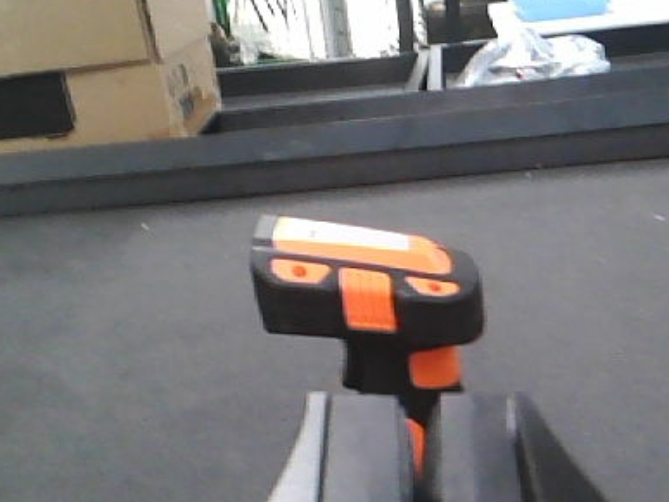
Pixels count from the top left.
* **the point at 547,63–the point at 408,302 distance (inches):** 54.1
* **proximity winner the point at 94,189 vs the point at 455,495:** point at 455,495
* **camera-to-point at 367,130 distance (inches):** 38.2
* **lens-to-point at 408,302 distance (inches):** 13.9
* **distance from camera to the point at 483,210 (inches):** 34.2
* **viewer distance to the point at 547,63 (inches):** 63.6
* **the point at 261,135 distance to camera (inches):** 39.1
